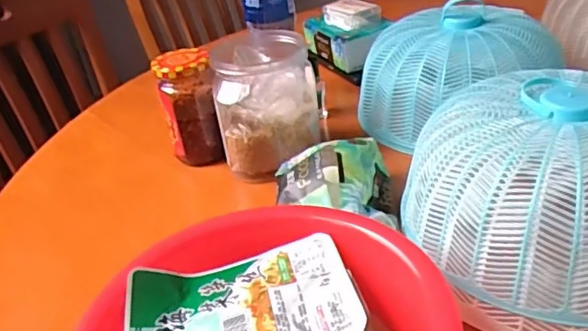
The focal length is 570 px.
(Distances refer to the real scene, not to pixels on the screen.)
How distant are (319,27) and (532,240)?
0.557 m

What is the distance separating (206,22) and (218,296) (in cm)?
110.0

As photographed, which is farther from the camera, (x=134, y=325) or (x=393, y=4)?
(x=393, y=4)

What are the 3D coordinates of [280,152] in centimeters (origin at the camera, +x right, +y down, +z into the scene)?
(-1.4, -1.3, 59.7)

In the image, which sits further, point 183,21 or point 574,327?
point 183,21

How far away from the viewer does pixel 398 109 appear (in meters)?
0.623

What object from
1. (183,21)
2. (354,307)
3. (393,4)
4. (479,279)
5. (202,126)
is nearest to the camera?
(354,307)

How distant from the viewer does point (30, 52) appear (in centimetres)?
105.5

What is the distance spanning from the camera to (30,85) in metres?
1.060

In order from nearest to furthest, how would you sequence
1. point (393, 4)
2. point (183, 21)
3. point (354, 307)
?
point (354, 307) → point (183, 21) → point (393, 4)

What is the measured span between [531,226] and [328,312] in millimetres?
144

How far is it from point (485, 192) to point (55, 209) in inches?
19.18

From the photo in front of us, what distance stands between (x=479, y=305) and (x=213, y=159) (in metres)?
0.357

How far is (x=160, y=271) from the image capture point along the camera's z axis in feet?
1.347

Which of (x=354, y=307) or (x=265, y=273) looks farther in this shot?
(x=265, y=273)

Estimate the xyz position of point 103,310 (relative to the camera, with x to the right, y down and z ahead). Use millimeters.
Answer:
(-128, 97, 381)

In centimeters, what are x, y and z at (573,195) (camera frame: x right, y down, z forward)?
(17.8, 1.9, 36.2)

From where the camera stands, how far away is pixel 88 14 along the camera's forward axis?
3.764 feet

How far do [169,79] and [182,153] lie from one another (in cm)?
10.0

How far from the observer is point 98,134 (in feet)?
2.554

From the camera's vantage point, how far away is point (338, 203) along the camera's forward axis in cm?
47.1

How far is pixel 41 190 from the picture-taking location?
66.7 cm

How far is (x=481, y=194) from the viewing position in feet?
1.292
